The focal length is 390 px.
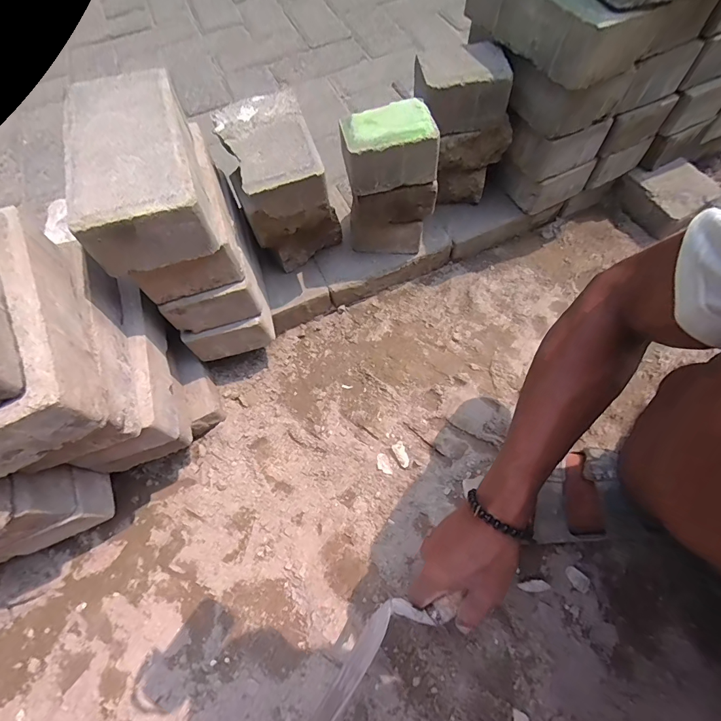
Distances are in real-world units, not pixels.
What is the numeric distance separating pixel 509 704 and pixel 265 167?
627 mm

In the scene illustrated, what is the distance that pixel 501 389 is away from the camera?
0.56 metres

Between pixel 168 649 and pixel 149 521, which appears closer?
pixel 168 649

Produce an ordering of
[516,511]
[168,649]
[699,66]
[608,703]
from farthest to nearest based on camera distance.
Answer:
1. [699,66]
2. [168,649]
3. [608,703]
4. [516,511]

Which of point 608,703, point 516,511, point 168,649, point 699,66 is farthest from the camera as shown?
point 699,66

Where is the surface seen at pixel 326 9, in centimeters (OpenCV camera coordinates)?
(-7.8, -81.6, 90.1)

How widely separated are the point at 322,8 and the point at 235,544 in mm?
1134

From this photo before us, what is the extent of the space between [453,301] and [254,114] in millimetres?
371

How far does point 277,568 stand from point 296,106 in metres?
0.55

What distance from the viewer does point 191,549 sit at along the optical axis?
48.9cm

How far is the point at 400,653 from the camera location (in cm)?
42.9

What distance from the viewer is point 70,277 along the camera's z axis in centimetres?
36.9

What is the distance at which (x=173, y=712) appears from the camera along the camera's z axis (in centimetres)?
42.1

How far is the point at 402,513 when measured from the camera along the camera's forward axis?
48.2 cm

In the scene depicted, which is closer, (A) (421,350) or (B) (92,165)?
(B) (92,165)

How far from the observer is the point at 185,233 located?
0.34 meters

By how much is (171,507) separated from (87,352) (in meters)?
0.27

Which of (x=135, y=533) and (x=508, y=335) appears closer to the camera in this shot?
(x=135, y=533)

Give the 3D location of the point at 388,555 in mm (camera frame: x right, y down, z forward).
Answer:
(33, 232, 463)

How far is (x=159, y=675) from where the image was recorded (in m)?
0.43

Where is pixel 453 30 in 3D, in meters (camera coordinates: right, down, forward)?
(0.201, -0.713, 0.837)

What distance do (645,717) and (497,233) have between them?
0.61 metres

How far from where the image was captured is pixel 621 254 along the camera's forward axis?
0.64 meters
